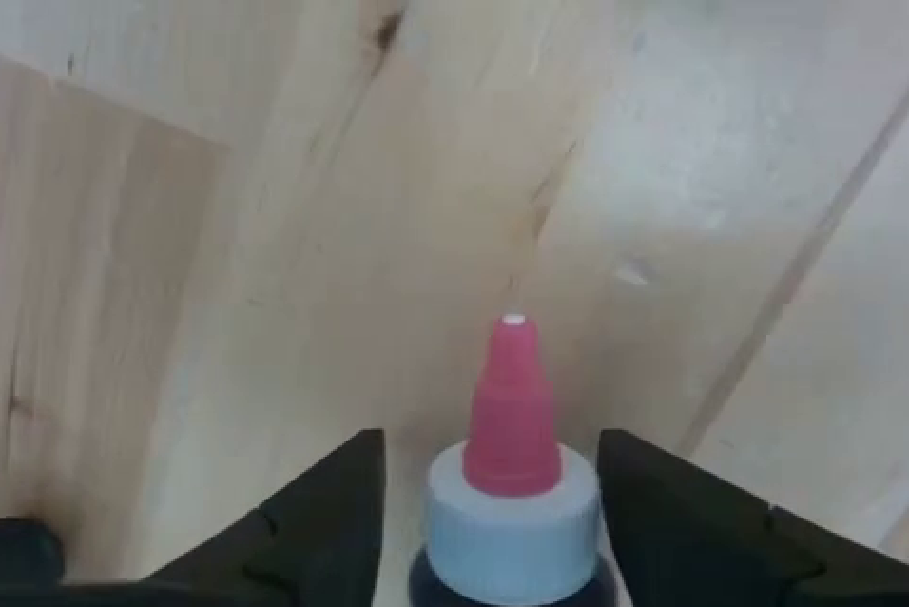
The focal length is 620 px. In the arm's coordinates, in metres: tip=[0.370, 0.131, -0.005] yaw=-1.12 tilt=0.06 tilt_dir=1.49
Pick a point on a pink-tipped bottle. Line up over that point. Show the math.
Pink-tipped bottle: pixel (514, 590)
Spot straight below the gripper: (493, 450)
Gap right in the picture ≈ 0.003 m
Gap up in the picture ≈ -0.008 m
Picture right, in the arm's axes = (cos(yaw), sin(yaw)) = (cos(-1.12), sin(-1.12)) = (0.436, -0.900)
Picture up, in the arm's axes = (-sin(yaw), cos(yaw)) = (0.900, 0.436)
Move = gap right × picture right + gap up × picture up = 0.003 × (0.436, -0.900) + (-0.008) × (0.900, 0.436) = (-0.006, -0.006) m
Goal = tip + move = (0.370, 0.131) + (-0.006, -0.006) = (0.364, 0.125) m
Length of the move = √((-0.006)² + (-0.006)²) = 0.008 m
Lined up before the move (within 0.02 m)? 0.008 < 0.02, so yes
